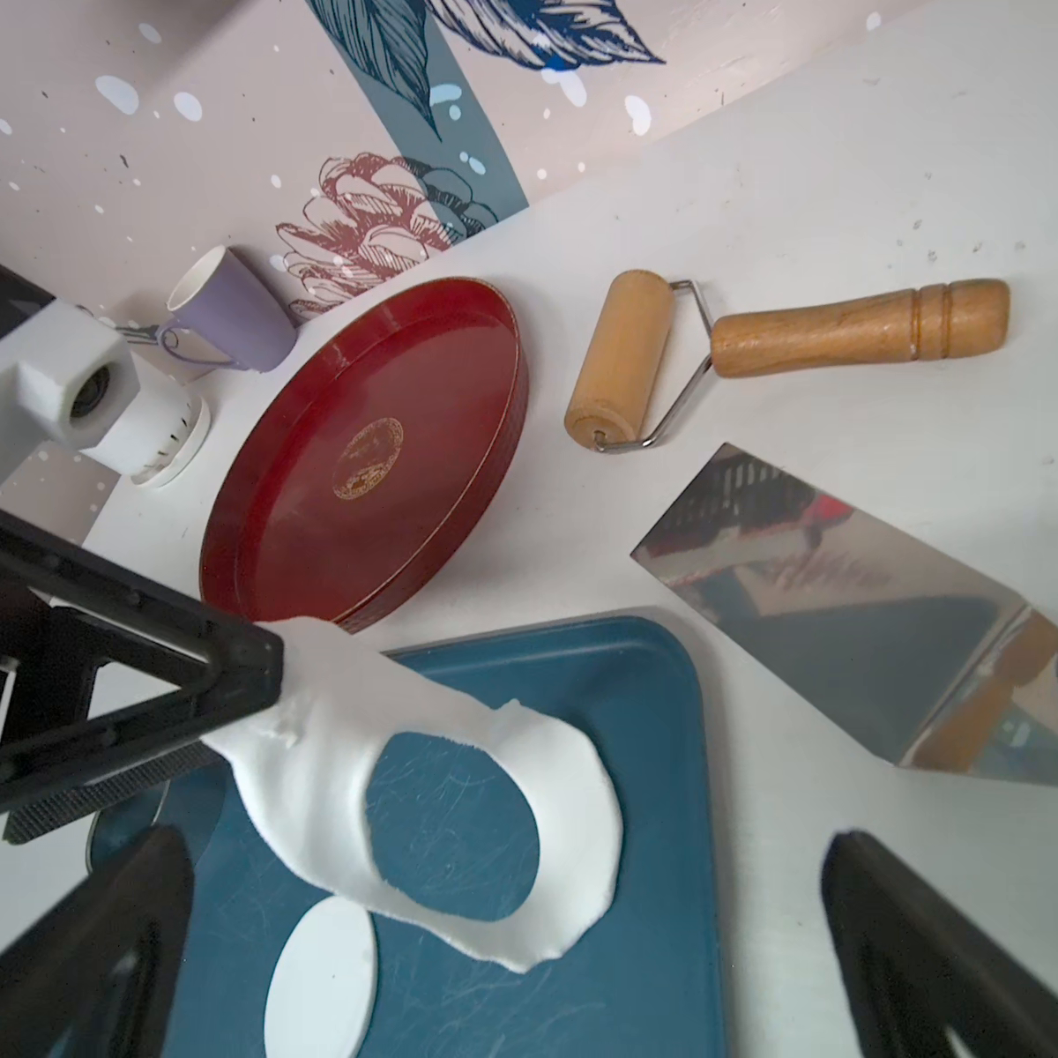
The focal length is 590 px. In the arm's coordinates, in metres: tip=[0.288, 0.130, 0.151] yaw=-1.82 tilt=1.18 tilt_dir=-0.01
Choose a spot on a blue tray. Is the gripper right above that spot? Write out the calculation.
Blue tray: at (631, 997)
Where the gripper would land: (747, 941)
Error right in the image ≈ -0.040 m
Error up in the image ≈ -0.013 m
Image right, in the arm's axes = (cos(yaw), sin(yaw)) = (cos(-1.82), sin(-1.82)) = (-0.247, -0.969)
Image up, in the arm's axes = (-sin(yaw), cos(yaw)) = (0.969, -0.247)
Move = error right × image right + error up × image up = -0.040 × (-0.247, -0.969) + (-0.013) × (0.969, -0.247) = (-0.003, 0.042) m
Goal = tip + move = (0.288, 0.130) + (-0.003, 0.042) = (0.285, 0.172) m
Distance to move = √((-0.003)² + 0.042²) = 0.042 m
Lined up (within 0.02 m)? 0.042 ≥ 0.02, so no
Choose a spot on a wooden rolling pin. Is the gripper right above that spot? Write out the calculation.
Wooden rolling pin: at (943, 321)
Where the gripper would land: (747, 941)
Error right in the image ≈ 0.124 m
Error up in the image ≈ 0.189 m
Image right, in the arm's axes = (cos(yaw), sin(yaw)) = (cos(-1.82), sin(-1.82)) = (-0.247, -0.969)
Image up, in the arm's axes = (-sin(yaw), cos(yaw)) = (0.969, -0.247)
Move = error right × image right + error up × image up = 0.124 × (-0.247, -0.969) + 0.189 × (0.969, -0.247) = (0.153, -0.167) m
Goal = tip + move = (0.288, 0.130) + (0.153, -0.167) = (0.441, -0.037) m
Distance to move = √(0.153² + (-0.167)²) = 0.226 m
Lined up (within 0.02 m)? 0.226 ≥ 0.02, so no
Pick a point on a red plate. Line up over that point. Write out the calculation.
Red plate: at (373, 460)
Where the gripper would land: (747, 941)
Error right in the image ≈ -0.217 m
Error up in the image ≈ 0.290 m
Image right, in the arm's axes = (cos(yaw), sin(yaw)) = (cos(-1.82), sin(-1.82)) = (-0.247, -0.969)
Image up, in the arm's axes = (-sin(yaw), cos(yaw)) = (0.969, -0.247)
Move = error right × image right + error up × image up = -0.217 × (-0.247, -0.969) + 0.290 × (0.969, -0.247) = (0.335, 0.139) m
Goal = tip + move = (0.288, 0.130) + (0.335, 0.139) = (0.623, 0.269) m
Distance to move = √(0.335² + 0.139²) = 0.363 m
Lined up to begin with (within 0.02 m)? 0.363 ≥ 0.02, so no
